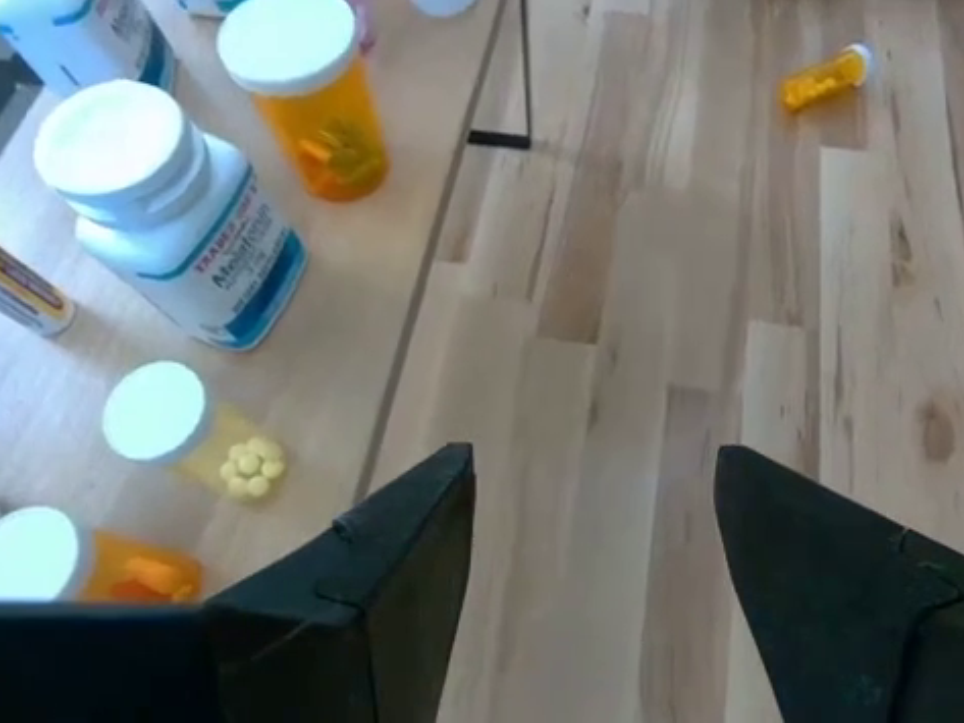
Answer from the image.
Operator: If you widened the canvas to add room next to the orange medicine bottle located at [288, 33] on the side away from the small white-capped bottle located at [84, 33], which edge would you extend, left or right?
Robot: right
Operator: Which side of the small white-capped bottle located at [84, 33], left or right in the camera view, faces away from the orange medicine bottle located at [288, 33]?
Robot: left
